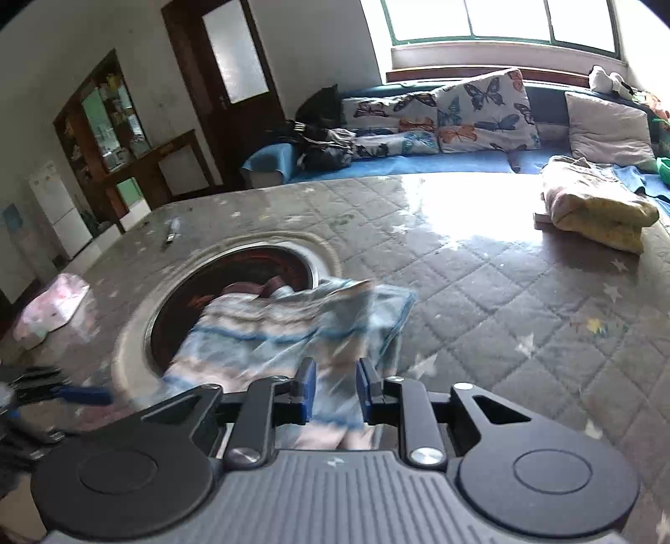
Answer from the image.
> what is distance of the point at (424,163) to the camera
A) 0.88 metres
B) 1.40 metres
B
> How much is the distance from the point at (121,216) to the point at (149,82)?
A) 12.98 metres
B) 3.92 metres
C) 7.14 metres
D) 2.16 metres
D
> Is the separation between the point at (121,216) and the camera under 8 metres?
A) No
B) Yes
B
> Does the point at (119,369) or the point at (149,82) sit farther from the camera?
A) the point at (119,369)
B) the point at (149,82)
B
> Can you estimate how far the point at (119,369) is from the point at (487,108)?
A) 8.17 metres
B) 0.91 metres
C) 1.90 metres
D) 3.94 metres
C
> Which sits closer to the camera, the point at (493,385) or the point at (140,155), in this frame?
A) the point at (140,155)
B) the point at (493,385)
B
